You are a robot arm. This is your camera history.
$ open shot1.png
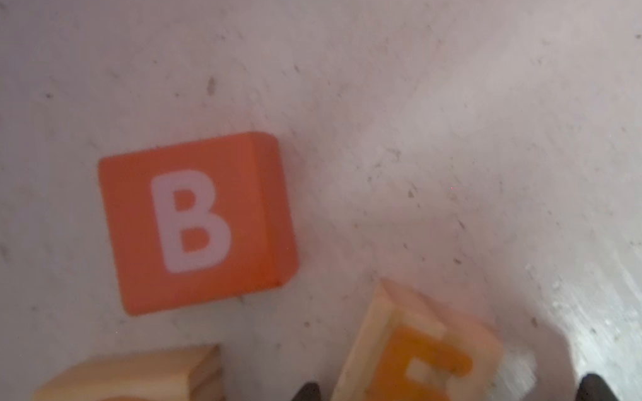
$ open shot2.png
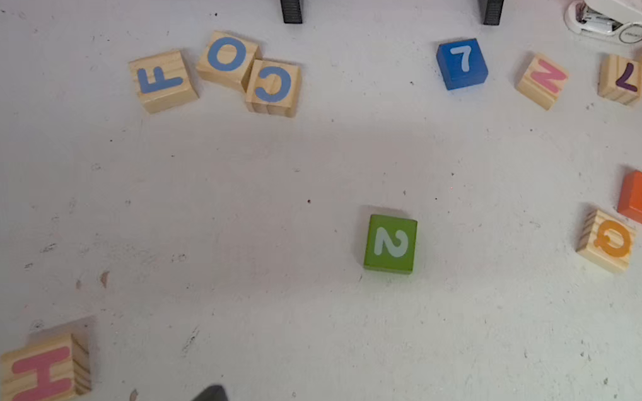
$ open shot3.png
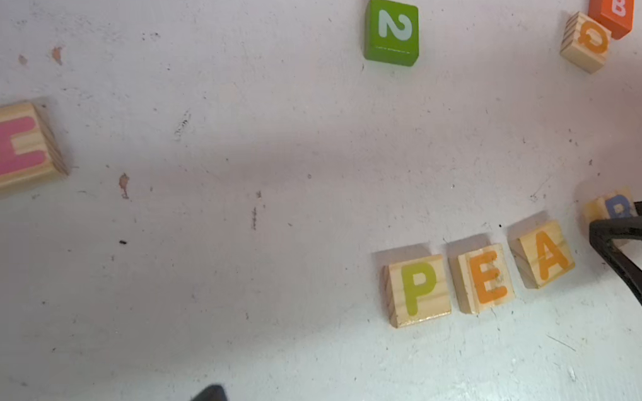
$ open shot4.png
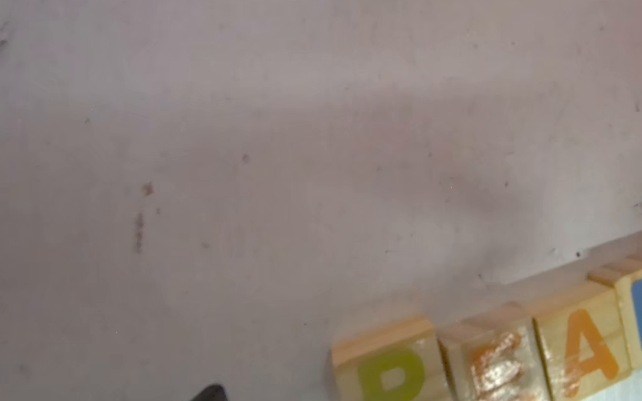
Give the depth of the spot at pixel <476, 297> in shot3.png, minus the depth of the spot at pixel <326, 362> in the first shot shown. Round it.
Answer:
11cm
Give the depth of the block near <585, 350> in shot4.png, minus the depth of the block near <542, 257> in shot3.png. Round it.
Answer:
-10cm
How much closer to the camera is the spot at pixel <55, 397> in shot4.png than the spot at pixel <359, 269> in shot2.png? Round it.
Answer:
13cm
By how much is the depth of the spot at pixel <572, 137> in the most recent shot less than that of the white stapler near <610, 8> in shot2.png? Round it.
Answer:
14cm
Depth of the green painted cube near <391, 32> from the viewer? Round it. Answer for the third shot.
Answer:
approximately 23cm
